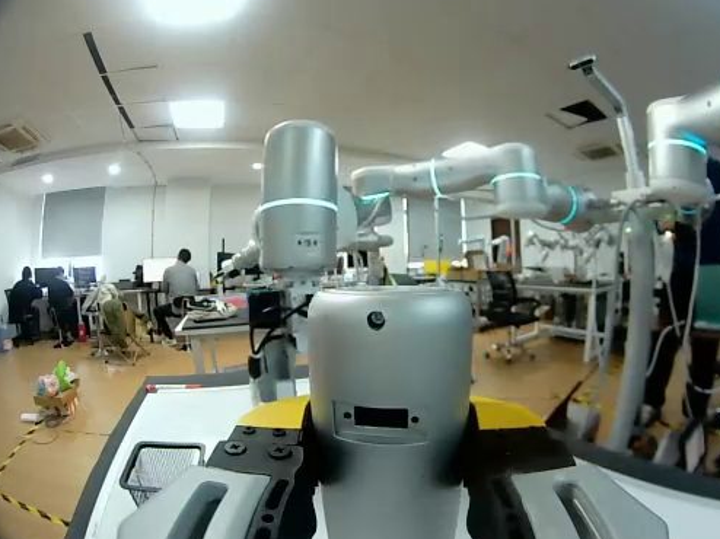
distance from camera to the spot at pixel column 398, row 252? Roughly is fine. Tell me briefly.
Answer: Roughly 5.3 metres.
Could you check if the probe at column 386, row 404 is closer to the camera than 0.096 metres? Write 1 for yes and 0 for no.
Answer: 1
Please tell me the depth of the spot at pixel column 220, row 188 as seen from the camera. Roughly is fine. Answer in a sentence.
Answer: I'd say 4.6 metres.
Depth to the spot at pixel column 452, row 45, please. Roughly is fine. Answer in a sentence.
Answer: It's roughly 1.8 metres from the lens.
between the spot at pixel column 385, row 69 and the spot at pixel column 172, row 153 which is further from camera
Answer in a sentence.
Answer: That would be the spot at pixel column 172, row 153.
